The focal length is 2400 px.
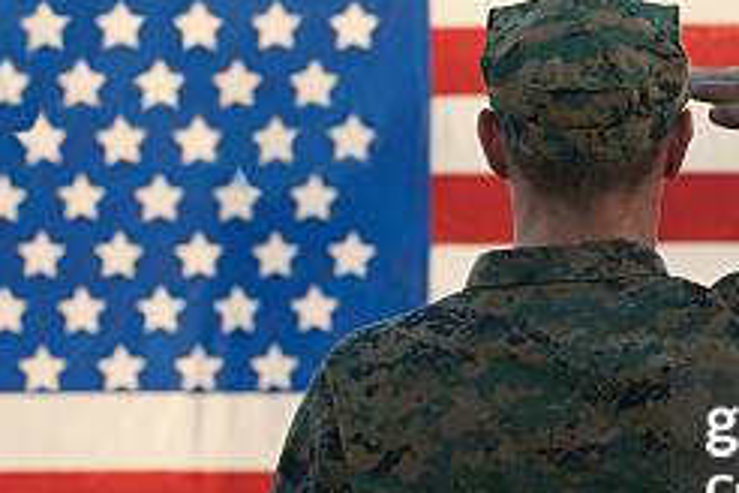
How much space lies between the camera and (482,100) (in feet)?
21.5

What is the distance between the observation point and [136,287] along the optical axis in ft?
21.5

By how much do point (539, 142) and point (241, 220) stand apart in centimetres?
451

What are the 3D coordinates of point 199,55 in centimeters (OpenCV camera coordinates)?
(-46, -52, 655)

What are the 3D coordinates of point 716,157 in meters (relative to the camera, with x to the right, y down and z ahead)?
(0.92, -0.24, 6.34)

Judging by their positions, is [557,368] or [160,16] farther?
[160,16]

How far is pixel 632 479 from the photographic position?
2053mm

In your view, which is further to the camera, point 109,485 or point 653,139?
point 109,485

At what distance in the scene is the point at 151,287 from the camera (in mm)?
6540

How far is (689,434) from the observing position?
6.69 ft

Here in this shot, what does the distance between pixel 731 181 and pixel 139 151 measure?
1603 millimetres

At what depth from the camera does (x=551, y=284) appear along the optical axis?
205 cm

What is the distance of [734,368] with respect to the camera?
6.67 feet

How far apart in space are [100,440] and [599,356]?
460cm

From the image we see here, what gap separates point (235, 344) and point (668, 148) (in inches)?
177

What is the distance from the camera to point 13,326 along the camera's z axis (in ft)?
21.6

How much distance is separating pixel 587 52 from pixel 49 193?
4.67m

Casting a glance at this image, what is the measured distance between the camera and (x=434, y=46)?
6.47 m

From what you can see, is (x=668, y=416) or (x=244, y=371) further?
(x=244, y=371)

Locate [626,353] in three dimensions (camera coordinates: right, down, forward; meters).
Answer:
(0.22, 0.09, 2.04)

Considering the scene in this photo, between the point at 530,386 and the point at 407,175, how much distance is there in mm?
4409
